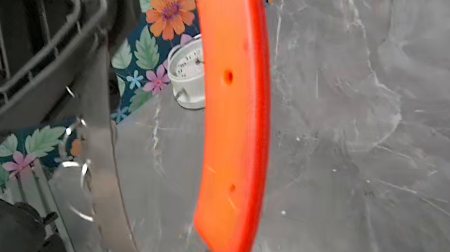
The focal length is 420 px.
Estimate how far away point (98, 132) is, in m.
0.15
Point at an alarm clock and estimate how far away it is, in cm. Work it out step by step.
Position in the image: (184, 61)
Edges: (183, 44), (189, 109)
Span in the image = sqrt((189 - 183)^2 + (109 - 44)^2) = 65 px
Real span ≈ 11.1 cm
Depth = focal length * real span / span in the image = 420 * 11.1 / 65 = 71.7 cm
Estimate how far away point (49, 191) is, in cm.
68.6
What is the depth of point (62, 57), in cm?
14.6
